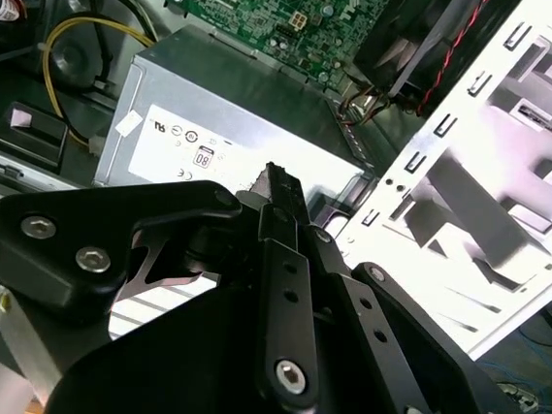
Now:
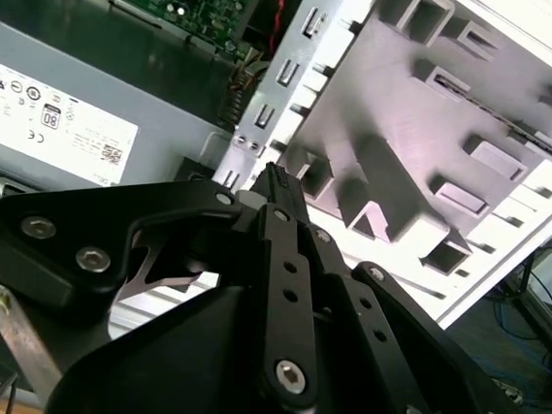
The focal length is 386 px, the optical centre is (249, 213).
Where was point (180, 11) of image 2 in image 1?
[282, 45]
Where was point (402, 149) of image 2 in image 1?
[475, 173]
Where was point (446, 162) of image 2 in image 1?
[518, 186]
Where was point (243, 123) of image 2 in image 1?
[393, 168]
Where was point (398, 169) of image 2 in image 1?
[485, 196]
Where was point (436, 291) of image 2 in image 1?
[490, 305]
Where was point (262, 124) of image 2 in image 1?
[411, 169]
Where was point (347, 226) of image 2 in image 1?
[421, 247]
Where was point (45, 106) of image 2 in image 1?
[200, 147]
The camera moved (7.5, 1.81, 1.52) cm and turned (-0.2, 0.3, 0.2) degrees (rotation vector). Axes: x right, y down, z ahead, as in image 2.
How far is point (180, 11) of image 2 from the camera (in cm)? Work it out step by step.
In image 1: (282, 45)
Lens distortion: small
Corrected for the turn = (282, 45) rotated by (0.2, -0.3, -0.2) degrees = (279, 43)
Shift in x = 279 - 180 = 99 px
Pixels from centre = 279 - 249 = 30 px
Depth = (focal length * move right - pixels from centre * move ahead) / shift = (386 * 7.5 - 30 * 1.52) / 99 = (2895 - 45.6) / 99 = 2849.4 / 99 = 28.8 cm
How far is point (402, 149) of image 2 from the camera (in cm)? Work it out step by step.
In image 1: (475, 173)
Lens distortion: small
Corrected for the turn = (475, 173) rotated by (0.2, -0.3, -0.2) degrees = (472, 171)
Shift in x = 472 - 402 = 70 px
Pixels from centre = 472 - 249 = 223 px
Depth = (focal length * move right - pixels from centre * move ahead) / shift = (386 * 7.5 - 223 * 1.52) / 70 = (2895 - 338.96) / 70 = 2556.04 / 70 = 36.5 cm
